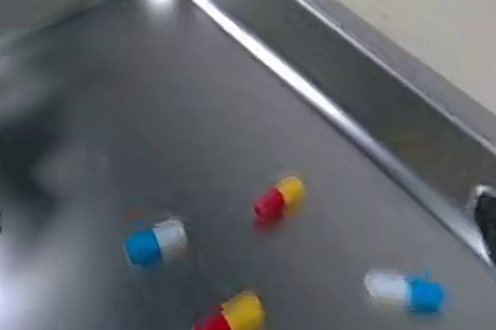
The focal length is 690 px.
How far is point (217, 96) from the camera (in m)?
0.27
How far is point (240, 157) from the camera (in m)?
0.25
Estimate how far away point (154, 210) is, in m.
0.24
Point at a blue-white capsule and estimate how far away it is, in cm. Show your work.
Pixel: (415, 293)
Endpoints: (366, 283), (441, 302)
Size in pixels = √((441 - 366)² + (302 - 283)²) = 77 px
Actual size ≈ 2.2 cm
Depth = focal length · actual size / size in pixels = 690 · 2.2 / 77 = 19.7 cm
